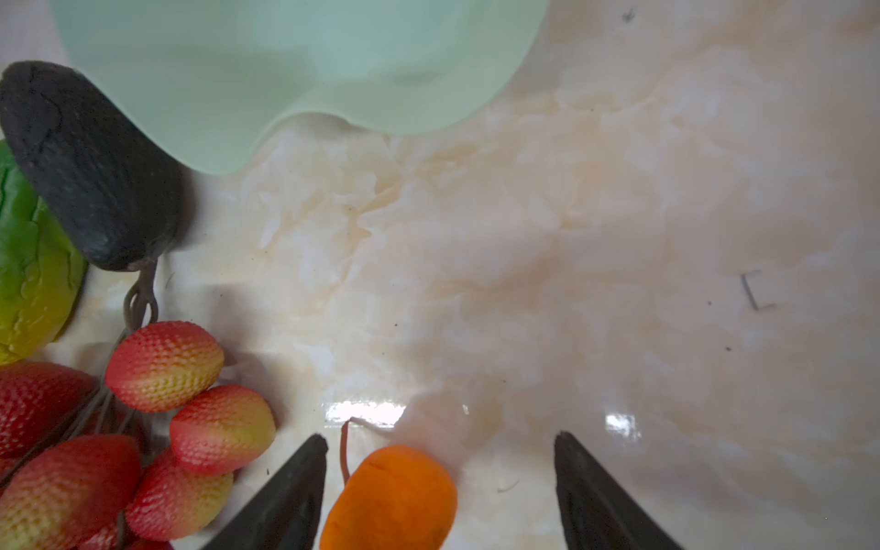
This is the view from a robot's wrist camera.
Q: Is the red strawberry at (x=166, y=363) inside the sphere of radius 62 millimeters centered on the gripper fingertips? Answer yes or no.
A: no
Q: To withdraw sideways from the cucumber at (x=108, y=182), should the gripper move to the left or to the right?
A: right
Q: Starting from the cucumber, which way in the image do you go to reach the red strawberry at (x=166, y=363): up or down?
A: down
